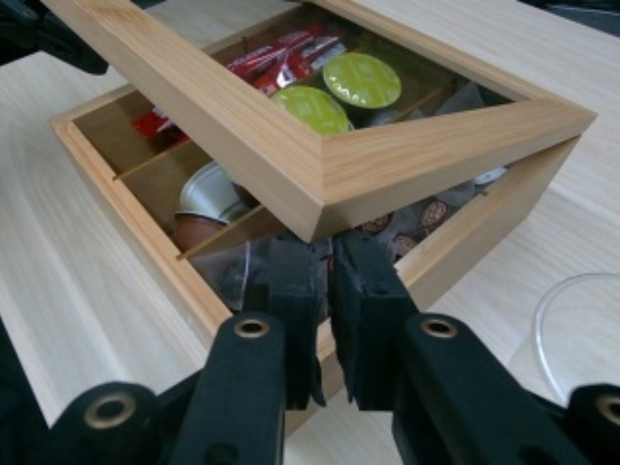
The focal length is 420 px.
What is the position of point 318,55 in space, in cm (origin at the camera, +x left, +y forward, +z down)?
(-0.6, 30.0, -12.6)

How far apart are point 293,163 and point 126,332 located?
20.2 cm

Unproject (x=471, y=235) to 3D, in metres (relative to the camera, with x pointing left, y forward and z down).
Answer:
(-0.080, 0.214, 0.001)

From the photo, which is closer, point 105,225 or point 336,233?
point 336,233

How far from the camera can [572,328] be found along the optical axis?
17.4 cm

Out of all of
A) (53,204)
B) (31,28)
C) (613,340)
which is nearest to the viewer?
(613,340)

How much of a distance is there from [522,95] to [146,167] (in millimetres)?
224

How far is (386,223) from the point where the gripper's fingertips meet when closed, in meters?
0.148

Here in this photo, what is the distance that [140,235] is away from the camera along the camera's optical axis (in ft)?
0.664

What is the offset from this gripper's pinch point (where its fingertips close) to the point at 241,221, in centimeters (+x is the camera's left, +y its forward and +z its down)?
(3.6, 9.6, -1.4)

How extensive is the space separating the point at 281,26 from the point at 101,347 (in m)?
0.267

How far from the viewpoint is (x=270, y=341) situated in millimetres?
68

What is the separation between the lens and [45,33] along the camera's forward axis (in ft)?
0.762

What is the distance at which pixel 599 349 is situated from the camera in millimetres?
179

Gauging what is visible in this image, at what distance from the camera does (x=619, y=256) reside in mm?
291

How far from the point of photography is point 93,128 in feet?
0.882

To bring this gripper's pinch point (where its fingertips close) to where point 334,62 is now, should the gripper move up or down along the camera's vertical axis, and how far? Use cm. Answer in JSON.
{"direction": "up", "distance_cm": 12.3}

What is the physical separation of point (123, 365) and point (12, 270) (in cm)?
11.5

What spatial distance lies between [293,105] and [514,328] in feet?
0.628

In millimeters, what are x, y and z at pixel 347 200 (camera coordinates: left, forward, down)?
(-8, 94, -7)

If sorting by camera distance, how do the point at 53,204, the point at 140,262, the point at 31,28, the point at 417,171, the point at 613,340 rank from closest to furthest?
the point at 417,171, the point at 613,340, the point at 31,28, the point at 140,262, the point at 53,204

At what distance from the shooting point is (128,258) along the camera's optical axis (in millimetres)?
283

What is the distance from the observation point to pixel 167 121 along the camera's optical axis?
25.3cm

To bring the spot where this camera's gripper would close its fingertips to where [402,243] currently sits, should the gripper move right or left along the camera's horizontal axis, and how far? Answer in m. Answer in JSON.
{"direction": "right", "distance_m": 0.050}

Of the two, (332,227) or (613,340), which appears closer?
(332,227)

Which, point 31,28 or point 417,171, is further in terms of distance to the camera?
point 31,28

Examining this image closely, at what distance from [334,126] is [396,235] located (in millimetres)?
79
